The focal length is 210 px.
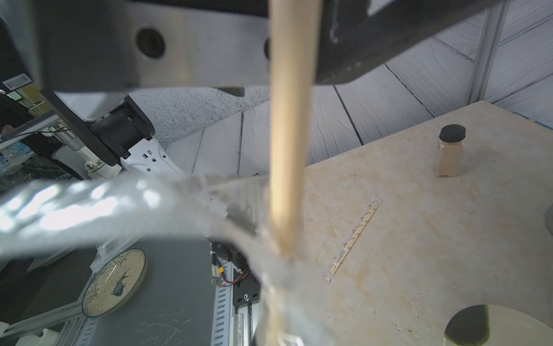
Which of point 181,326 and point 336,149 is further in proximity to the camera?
point 336,149

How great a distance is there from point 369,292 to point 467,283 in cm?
15.2

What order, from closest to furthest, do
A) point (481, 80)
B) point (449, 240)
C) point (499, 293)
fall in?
point (499, 293) < point (449, 240) < point (481, 80)

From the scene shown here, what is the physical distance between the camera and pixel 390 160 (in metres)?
0.568

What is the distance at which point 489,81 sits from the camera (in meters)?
0.600

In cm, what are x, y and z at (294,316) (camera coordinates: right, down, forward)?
(0.6, 4.4, 6.7)

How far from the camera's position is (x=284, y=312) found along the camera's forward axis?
0.224ft

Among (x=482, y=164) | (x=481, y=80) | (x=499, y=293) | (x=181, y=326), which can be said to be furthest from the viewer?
(x=481, y=80)

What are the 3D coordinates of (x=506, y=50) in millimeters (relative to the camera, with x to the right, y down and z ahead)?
(577, -285, 541)

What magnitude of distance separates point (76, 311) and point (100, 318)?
0.083m

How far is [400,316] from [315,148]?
1.547 ft

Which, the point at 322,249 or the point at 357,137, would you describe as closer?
the point at 322,249

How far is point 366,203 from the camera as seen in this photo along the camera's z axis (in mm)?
497

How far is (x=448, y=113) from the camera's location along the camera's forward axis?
619 mm

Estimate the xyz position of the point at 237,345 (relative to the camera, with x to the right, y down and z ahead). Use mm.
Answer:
(-72, 295, 373)

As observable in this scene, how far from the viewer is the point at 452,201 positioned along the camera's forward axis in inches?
17.05

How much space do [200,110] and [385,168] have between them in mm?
517

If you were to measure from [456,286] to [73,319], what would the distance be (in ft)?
2.849

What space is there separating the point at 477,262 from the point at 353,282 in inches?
8.16

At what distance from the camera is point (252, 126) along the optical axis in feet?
2.070

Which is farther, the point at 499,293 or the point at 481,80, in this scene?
the point at 481,80

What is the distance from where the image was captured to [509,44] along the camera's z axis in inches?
20.94

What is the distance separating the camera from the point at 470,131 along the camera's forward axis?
1.794 ft
